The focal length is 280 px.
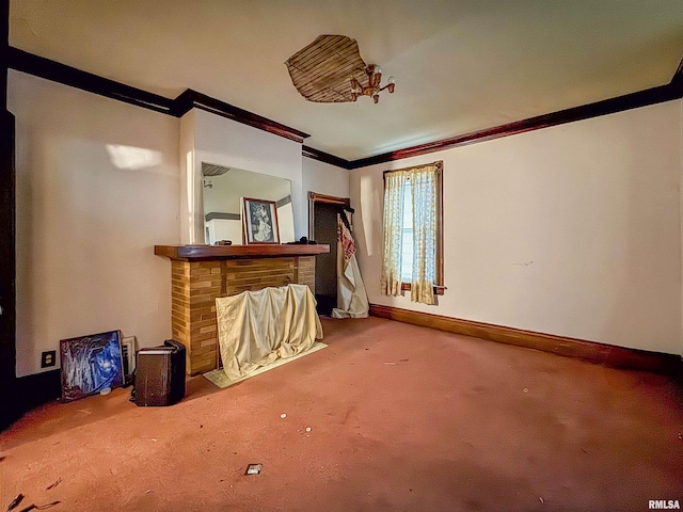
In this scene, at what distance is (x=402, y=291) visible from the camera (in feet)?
14.8

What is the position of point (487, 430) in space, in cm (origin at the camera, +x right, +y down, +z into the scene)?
(97, 116, 188)

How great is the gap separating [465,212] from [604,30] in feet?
7.16

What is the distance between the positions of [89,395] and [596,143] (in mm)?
5338

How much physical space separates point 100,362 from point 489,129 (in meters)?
4.83

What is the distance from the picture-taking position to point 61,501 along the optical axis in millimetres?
1333

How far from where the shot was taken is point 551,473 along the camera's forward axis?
4.98 feet

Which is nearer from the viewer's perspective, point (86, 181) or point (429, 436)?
point (429, 436)

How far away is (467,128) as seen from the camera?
360 cm

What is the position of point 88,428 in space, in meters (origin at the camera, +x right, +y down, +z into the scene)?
(-1.70, 1.15, 1.89)

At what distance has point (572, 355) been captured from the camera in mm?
3123

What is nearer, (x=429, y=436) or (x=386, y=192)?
(x=429, y=436)

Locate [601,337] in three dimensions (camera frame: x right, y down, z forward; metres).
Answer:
(2.75, 0.86, 2.99)

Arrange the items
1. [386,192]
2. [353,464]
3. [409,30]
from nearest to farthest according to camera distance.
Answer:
[353,464] → [409,30] → [386,192]

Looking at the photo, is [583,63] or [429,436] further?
[583,63]

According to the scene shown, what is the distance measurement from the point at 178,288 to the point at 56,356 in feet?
3.26

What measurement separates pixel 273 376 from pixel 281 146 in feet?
8.72

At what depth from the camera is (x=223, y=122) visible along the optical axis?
9.75 feet

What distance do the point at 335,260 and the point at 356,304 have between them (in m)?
0.93

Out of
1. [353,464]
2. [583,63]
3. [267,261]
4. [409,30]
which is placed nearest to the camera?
[353,464]

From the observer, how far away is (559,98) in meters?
2.85

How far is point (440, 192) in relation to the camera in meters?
4.07

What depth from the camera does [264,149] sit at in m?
3.36
